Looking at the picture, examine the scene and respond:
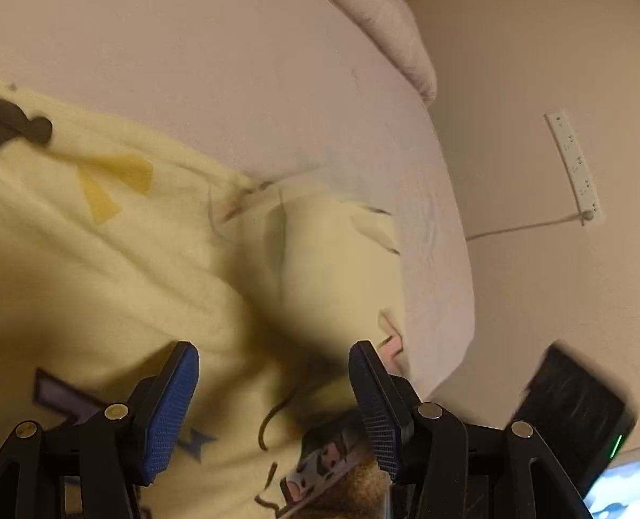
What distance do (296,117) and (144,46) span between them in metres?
0.148

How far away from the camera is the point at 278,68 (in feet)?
0.897

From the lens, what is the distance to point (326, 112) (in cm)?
32.2

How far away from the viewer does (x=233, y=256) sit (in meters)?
0.142

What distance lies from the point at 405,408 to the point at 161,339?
88mm

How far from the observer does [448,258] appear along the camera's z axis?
0.598m

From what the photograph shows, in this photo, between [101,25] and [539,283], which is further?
[539,283]

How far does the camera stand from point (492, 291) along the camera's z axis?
3.429 feet

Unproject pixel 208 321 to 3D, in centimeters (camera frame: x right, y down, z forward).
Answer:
(-4.6, 2.6, 12.9)

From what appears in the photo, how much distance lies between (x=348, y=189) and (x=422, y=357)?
0.774ft

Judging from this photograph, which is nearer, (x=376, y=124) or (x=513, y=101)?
(x=376, y=124)

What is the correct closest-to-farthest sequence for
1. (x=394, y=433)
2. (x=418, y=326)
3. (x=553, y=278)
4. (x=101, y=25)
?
1. (x=394, y=433)
2. (x=101, y=25)
3. (x=418, y=326)
4. (x=553, y=278)

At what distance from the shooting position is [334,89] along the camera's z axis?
0.358 metres

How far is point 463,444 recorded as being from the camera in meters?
0.067

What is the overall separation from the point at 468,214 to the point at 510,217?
165 mm

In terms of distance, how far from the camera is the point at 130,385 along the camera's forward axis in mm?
95

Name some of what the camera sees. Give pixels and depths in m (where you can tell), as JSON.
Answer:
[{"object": "white power strip", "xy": [574, 164]}, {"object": "green light", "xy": [616, 446]}, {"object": "pink bed sheet", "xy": [173, 31], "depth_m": 0.178}]

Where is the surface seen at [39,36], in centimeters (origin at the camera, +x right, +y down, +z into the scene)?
(-14.0, -12.0, 9.2)
